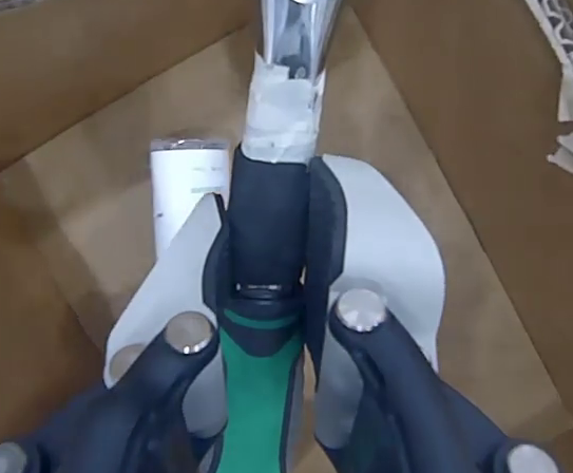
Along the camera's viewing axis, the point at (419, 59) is 8.1 inches out.
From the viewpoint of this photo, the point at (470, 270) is 11.0 inches away.
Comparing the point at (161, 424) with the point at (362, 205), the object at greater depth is the point at (362, 205).
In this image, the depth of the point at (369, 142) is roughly 10.6 inches.
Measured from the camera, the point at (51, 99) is 8.4 inches away.
